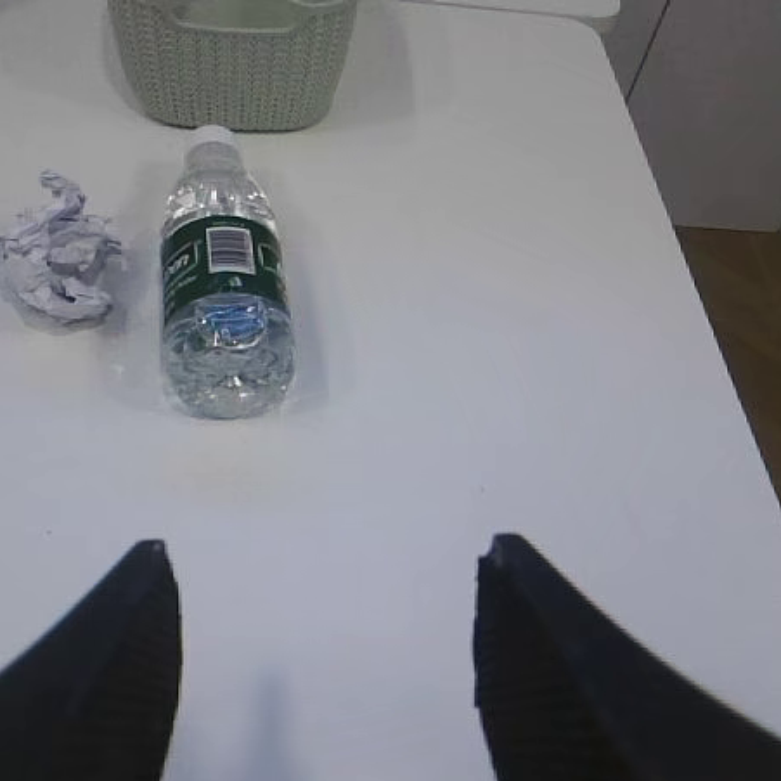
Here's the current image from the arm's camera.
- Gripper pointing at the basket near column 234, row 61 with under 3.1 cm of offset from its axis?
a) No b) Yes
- a) No
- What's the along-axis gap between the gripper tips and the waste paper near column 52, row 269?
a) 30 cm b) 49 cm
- a) 30 cm
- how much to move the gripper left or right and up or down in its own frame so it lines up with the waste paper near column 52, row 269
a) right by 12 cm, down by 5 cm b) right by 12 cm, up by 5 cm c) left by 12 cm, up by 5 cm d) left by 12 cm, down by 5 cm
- d) left by 12 cm, down by 5 cm
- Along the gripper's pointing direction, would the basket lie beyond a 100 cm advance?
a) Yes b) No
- b) No
